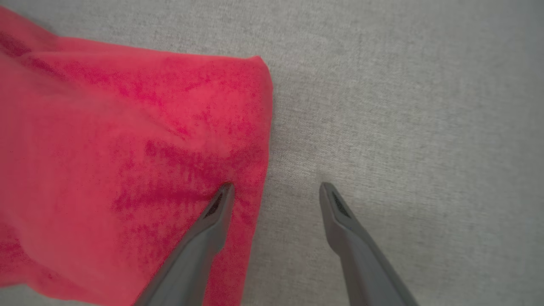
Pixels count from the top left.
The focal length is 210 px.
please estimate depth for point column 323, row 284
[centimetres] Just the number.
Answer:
10.9
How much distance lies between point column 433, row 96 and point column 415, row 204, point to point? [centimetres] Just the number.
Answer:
6.9
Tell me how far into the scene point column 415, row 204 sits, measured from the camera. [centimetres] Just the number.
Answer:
11.6
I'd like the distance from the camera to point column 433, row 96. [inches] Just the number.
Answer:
5.1
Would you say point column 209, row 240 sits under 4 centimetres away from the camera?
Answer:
No.
